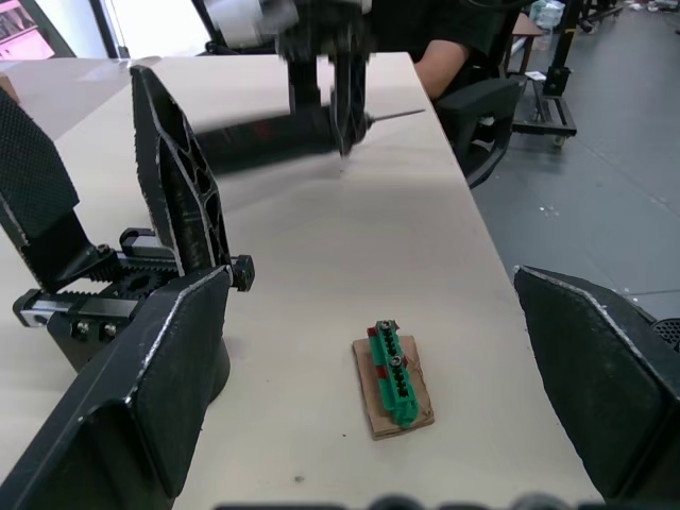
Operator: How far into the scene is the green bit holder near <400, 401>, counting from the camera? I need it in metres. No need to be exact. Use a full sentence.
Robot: Seen from the camera, the green bit holder near <400, 401> lies at a depth of 0.17 m.
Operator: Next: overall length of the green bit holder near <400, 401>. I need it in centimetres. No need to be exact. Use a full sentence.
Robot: Measured end to end, the green bit holder near <400, 401> is approximately 5 cm.
